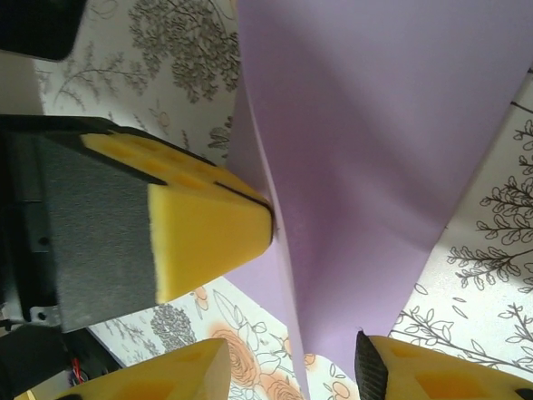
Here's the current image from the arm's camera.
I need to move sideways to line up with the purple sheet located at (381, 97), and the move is 28 mm to the right.
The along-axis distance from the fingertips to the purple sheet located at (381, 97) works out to 49 mm.
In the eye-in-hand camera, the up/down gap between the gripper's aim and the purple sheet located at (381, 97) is 59 mm up.
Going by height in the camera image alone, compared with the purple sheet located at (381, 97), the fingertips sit lower.
